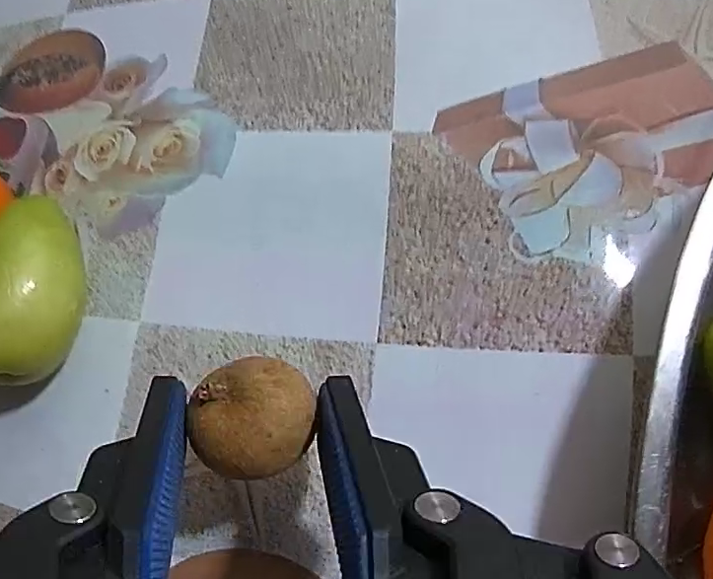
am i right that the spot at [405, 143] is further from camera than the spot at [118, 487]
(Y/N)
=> Y.
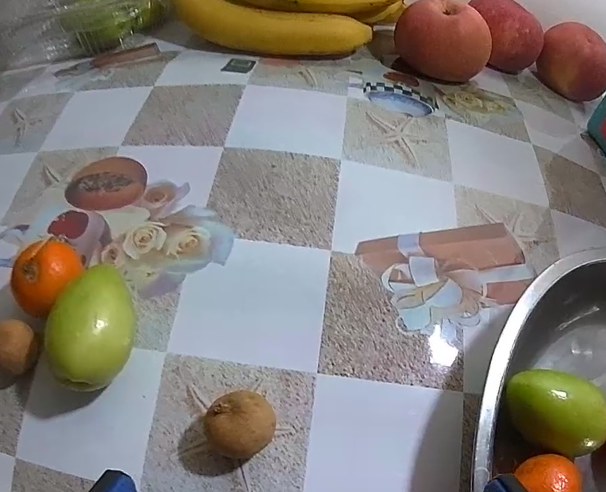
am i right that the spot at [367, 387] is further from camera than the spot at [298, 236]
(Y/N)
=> N.
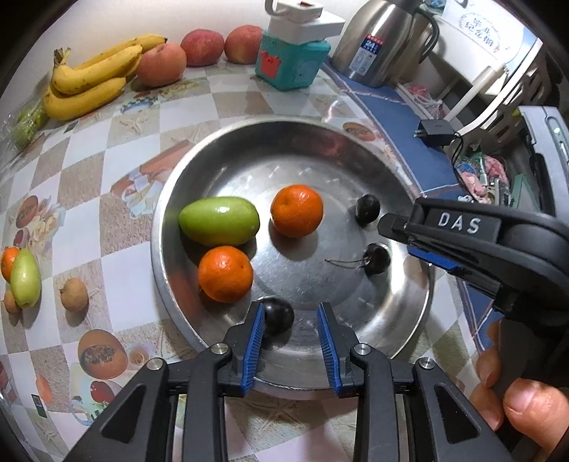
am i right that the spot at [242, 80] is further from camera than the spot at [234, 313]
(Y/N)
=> Y.
